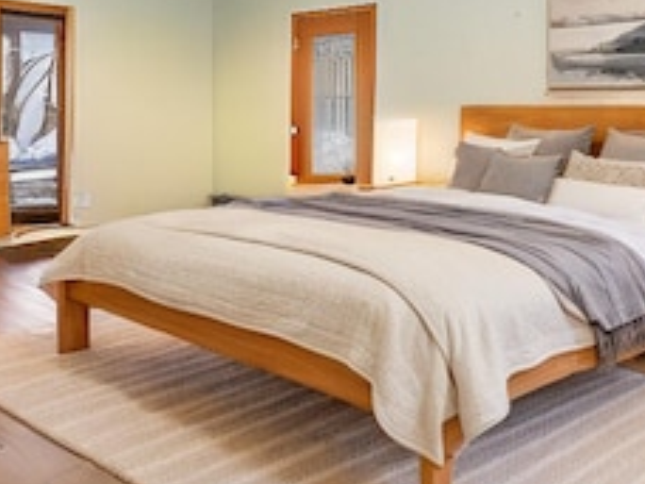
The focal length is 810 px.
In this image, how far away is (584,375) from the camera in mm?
3526

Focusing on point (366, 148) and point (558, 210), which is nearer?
point (558, 210)

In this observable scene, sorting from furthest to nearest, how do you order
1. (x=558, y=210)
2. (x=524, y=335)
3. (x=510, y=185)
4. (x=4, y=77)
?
1. (x=4, y=77)
2. (x=510, y=185)
3. (x=558, y=210)
4. (x=524, y=335)

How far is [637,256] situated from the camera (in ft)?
10.5

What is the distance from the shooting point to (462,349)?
2.30 meters

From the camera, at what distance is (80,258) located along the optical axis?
3.56m

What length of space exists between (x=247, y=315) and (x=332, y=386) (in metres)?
0.42

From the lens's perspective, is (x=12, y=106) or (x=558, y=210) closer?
(x=558, y=210)

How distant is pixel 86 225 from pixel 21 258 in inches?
36.0

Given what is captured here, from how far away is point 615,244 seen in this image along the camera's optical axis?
3.20 meters

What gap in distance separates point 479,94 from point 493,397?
144 inches

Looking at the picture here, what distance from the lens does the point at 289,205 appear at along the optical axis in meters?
4.04

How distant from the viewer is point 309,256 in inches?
111

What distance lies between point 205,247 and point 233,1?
15.9 ft

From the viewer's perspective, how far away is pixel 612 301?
9.60 ft

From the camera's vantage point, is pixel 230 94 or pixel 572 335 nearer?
pixel 572 335

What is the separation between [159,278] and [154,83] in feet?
14.6

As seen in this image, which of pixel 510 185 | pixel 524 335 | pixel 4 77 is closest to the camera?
pixel 524 335

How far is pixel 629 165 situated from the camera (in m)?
4.14

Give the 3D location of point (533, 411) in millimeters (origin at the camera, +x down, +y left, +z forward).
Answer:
(614, -787, 3125)

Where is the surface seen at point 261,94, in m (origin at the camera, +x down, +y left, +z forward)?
(-1.36, 0.56, 7.22)

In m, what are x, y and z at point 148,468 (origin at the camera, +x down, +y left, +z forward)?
(0.69, 0.55, 2.66)

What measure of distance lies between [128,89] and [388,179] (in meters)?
2.64
